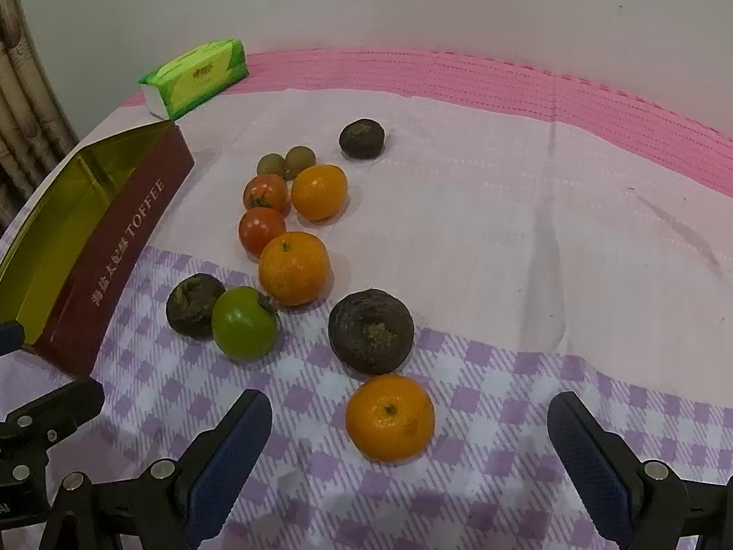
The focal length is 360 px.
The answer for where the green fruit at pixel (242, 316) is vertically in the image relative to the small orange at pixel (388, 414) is up.
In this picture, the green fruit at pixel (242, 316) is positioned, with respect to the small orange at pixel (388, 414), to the left.
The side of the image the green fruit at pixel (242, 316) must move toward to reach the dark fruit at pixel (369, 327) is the right.
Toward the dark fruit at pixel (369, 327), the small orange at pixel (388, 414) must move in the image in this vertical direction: up.
